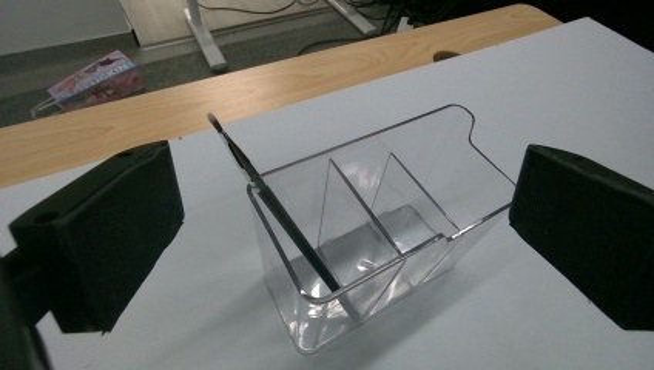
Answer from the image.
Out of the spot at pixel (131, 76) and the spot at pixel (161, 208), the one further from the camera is the spot at pixel (131, 76).
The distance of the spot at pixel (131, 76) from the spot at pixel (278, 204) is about 136.0 centimetres.
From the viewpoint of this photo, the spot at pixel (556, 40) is 44.4 centimetres away.
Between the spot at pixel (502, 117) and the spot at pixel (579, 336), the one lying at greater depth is the spot at pixel (502, 117).
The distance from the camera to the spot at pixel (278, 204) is 14.7 centimetres.
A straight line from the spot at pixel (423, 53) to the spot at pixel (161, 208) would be 43.7 centimetres long.
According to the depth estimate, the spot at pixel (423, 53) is 44.1 centimetres from the camera.
